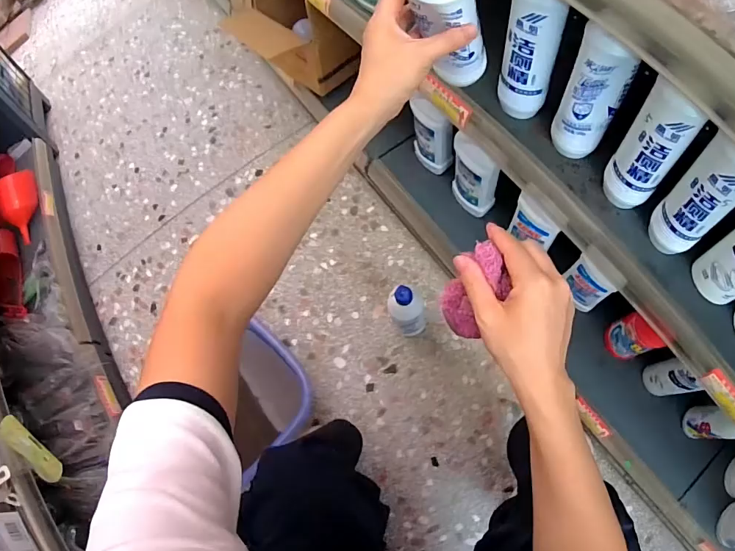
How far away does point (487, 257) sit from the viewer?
1.133 ft

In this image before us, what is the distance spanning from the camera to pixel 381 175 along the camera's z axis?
0.884m

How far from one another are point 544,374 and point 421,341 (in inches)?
23.72

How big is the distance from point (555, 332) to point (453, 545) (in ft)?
2.220

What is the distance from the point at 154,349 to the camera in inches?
11.24

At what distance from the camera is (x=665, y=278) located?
1.399ft

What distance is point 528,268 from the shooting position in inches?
12.66

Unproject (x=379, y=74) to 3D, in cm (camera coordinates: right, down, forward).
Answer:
(0.8, -16.9, 35.7)

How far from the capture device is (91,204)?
1.107m

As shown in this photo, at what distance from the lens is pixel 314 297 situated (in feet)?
3.194

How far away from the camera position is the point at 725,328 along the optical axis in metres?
0.400

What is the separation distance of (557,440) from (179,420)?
263mm

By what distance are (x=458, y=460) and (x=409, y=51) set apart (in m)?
0.746

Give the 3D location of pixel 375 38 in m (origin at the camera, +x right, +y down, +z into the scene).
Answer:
(0.003, -0.205, 0.355)

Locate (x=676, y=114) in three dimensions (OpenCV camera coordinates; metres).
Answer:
(0.258, -0.131, 0.297)

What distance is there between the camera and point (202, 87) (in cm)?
118.7
